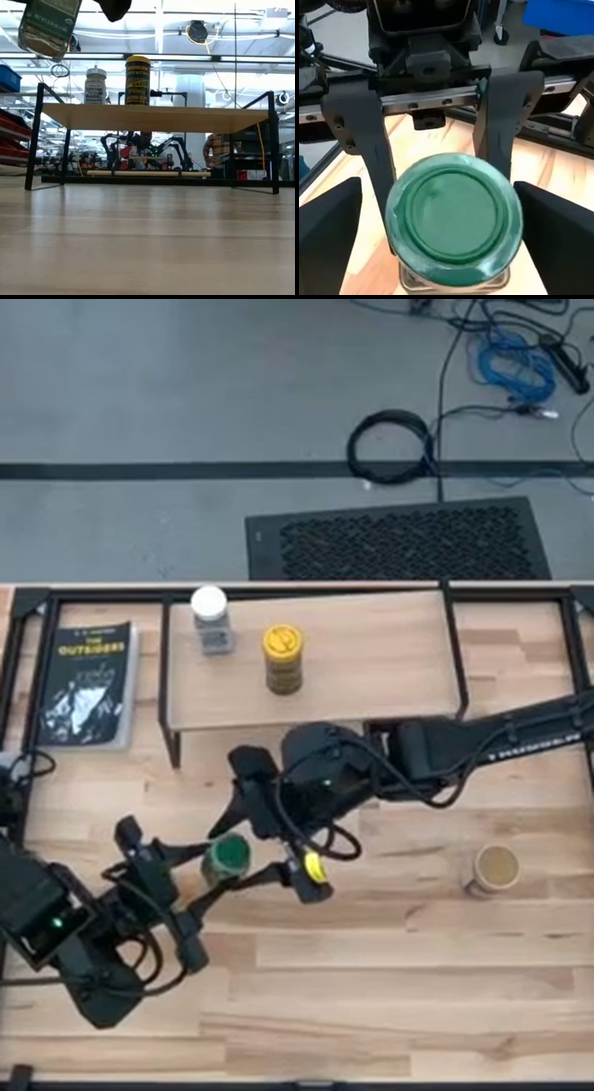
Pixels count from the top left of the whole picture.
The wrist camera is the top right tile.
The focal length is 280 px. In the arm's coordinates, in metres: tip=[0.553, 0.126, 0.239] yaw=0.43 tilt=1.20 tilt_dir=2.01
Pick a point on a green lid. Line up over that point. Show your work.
Green lid: at (454, 209)
Going straight down, the gripper lands at: (439, 191)
Gap right in the picture ≈ 0.003 m
Gap up in the picture ≈ -0.018 m
Picture right, in the arm's axes = (cos(yaw), sin(yaw)) = (cos(0.43), sin(0.43)) = (0.909, 0.417)
Picture up, in the arm's axes = (-sin(yaw), cos(yaw)) = (-0.417, 0.909)
Move = gap right × picture right + gap up × picture up = 0.003 × (0.909, 0.417) + (-0.018) × (-0.417, 0.909) = (0.010, -0.015) m
Target = tip + move = (0.553, 0.126) + (0.010, -0.015) = (0.563, 0.111) m
Distance to move = √(0.010² + (-0.015)²) = 0.018 m
Lined up to begin with (within 0.02 m)? 0.018 < 0.02, so yes
